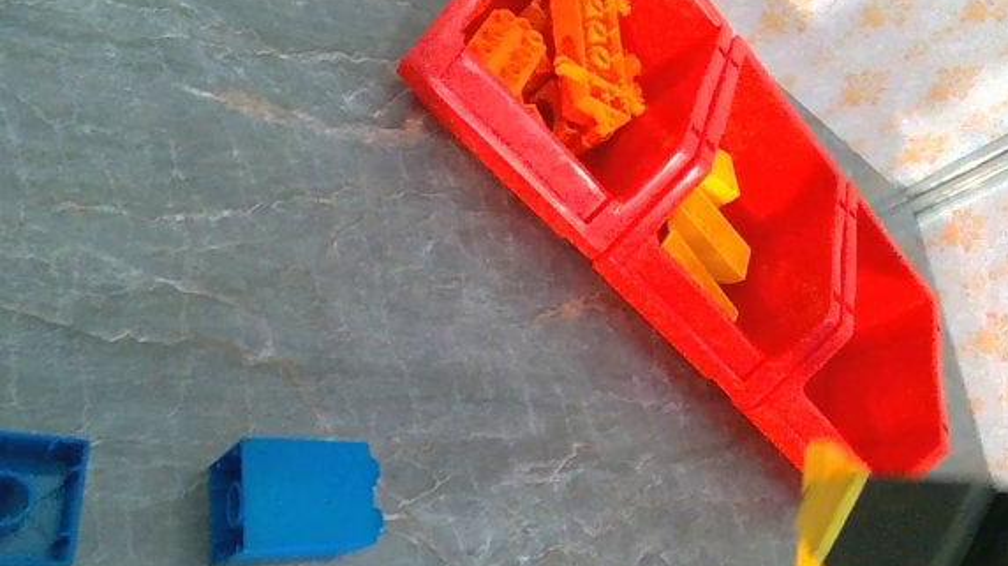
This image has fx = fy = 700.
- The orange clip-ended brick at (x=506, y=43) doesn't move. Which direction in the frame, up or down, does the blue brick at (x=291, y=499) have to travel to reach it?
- Up
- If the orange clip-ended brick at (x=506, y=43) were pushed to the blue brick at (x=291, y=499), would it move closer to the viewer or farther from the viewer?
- Closer
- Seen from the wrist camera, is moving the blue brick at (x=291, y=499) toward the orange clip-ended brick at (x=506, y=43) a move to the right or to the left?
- Right
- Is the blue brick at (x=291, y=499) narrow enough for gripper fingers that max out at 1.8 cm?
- No
